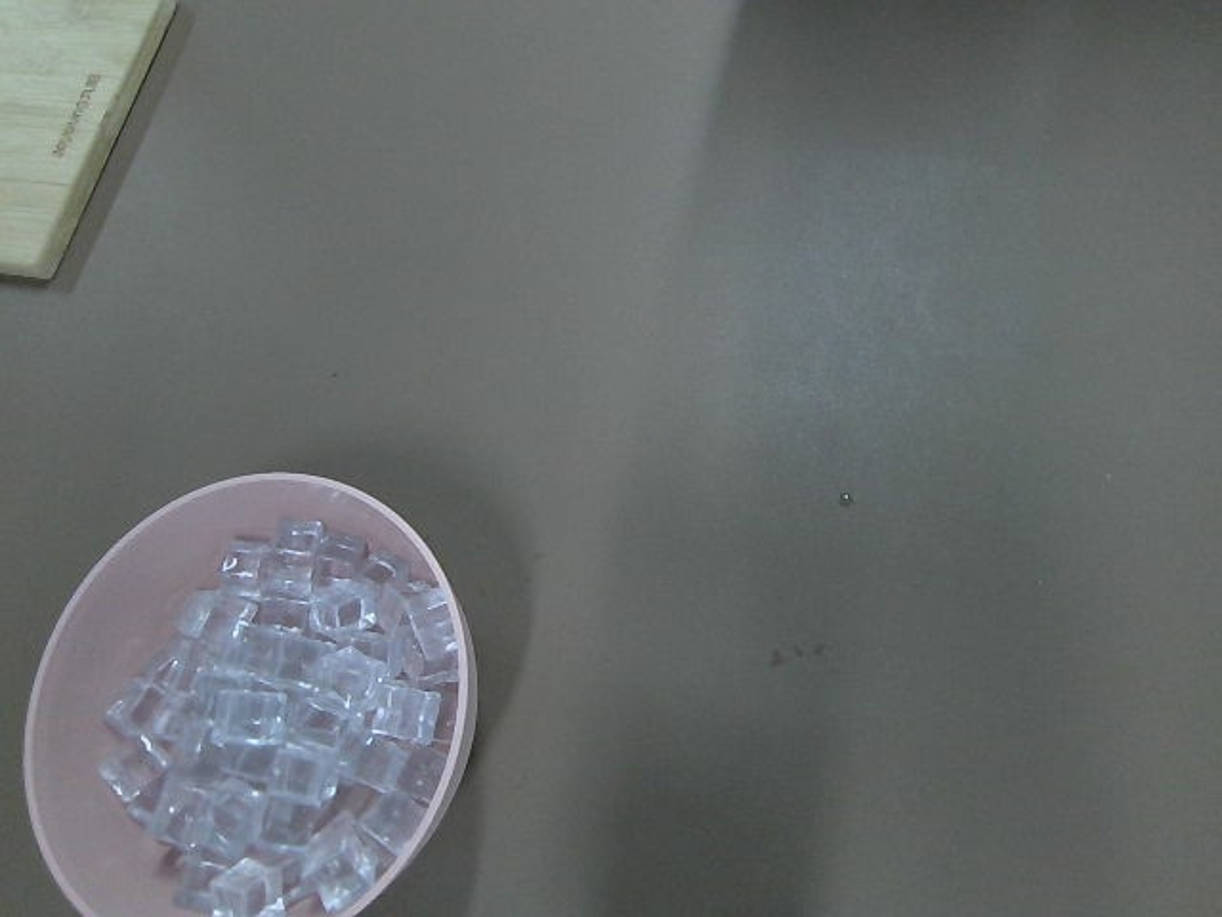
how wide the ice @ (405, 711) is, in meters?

0.03 metres

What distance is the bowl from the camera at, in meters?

0.42 metres

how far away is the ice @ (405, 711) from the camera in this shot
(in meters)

0.39 metres

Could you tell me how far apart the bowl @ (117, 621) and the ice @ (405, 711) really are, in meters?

0.15 metres

